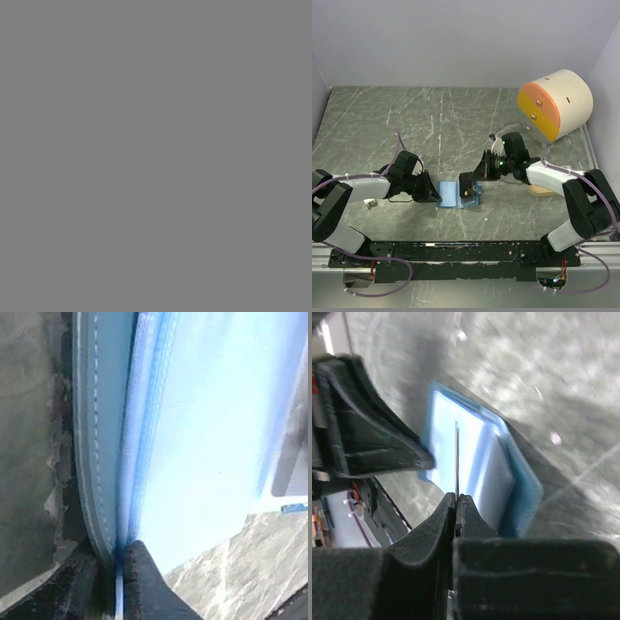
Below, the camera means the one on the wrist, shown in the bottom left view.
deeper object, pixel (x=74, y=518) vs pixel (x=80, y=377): pixel (x=74, y=518)
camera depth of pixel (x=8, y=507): 12.4 cm
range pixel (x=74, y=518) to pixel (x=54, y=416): 3.3 cm
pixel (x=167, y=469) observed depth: 14.0 cm
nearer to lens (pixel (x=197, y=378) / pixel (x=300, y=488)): pixel (x=197, y=378)
